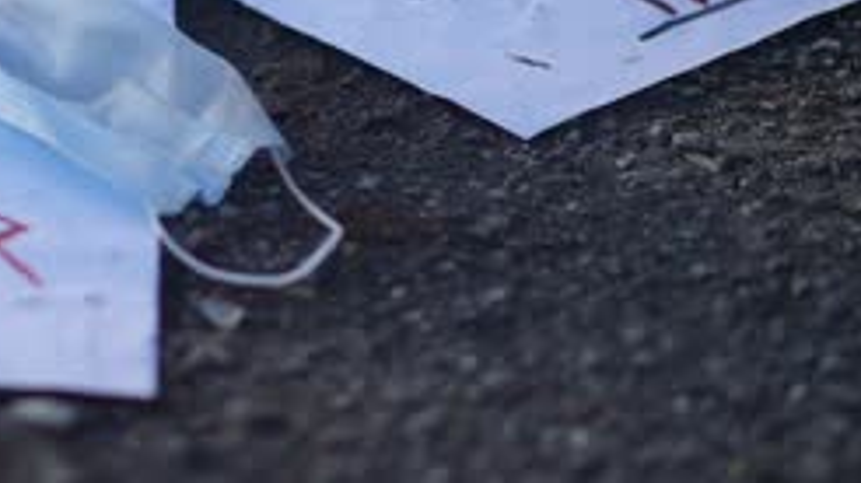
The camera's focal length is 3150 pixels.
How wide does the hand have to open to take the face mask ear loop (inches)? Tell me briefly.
The real width of the face mask ear loop is roughly 1.9 in.

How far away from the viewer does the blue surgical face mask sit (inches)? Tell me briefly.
The blue surgical face mask sits 40.8 in from the camera.

